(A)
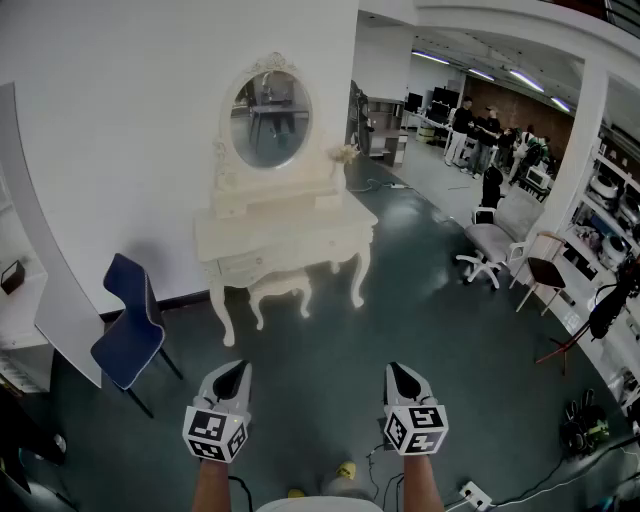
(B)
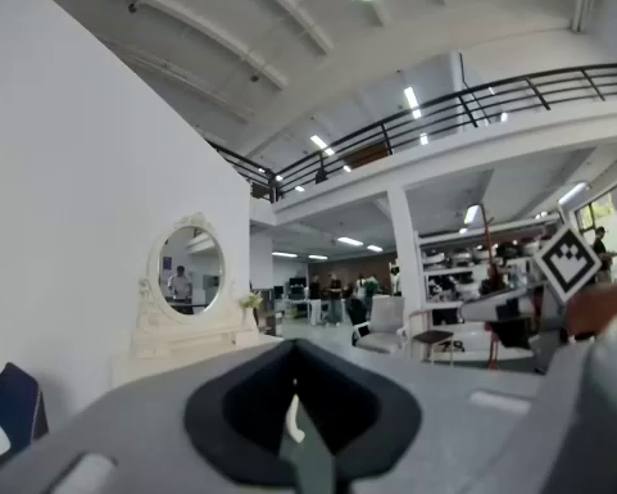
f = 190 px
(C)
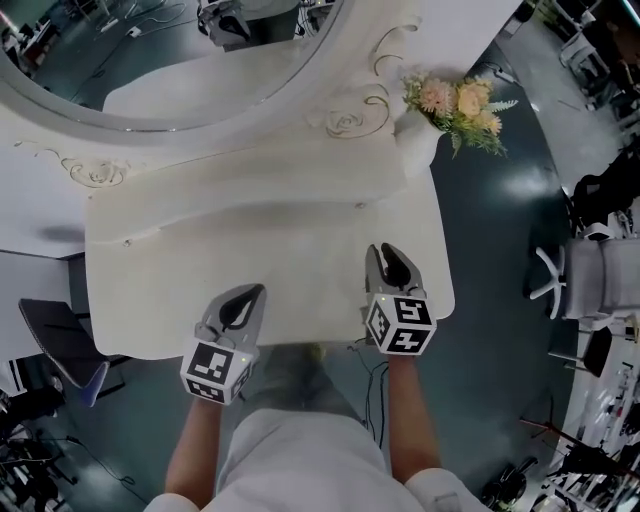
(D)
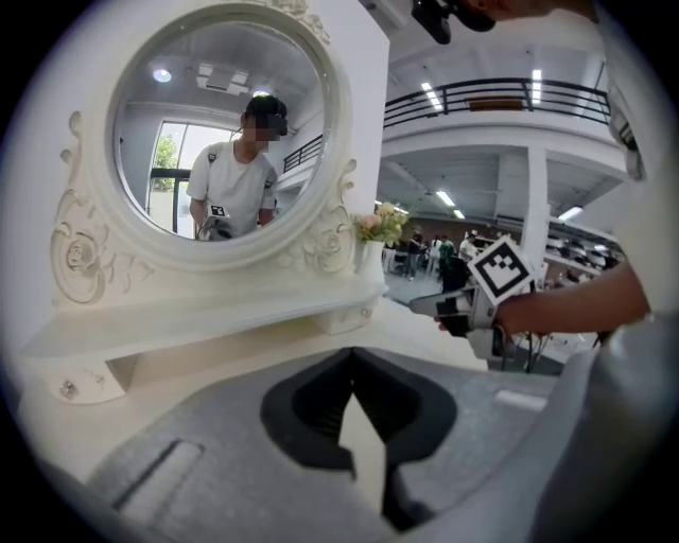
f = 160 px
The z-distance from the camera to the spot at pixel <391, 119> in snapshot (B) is 9.1 feet.
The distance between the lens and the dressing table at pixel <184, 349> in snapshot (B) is 3.0 feet.
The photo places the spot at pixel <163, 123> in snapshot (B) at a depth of 3.3 feet.
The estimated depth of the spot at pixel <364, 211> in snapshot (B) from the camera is 13.3 feet.
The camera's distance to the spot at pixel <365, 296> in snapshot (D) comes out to 1.2 feet.
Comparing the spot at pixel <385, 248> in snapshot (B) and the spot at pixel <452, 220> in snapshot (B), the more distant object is the spot at pixel <385, 248> in snapshot (B).
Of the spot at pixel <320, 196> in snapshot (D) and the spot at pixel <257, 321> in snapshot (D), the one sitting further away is the spot at pixel <320, 196> in snapshot (D).
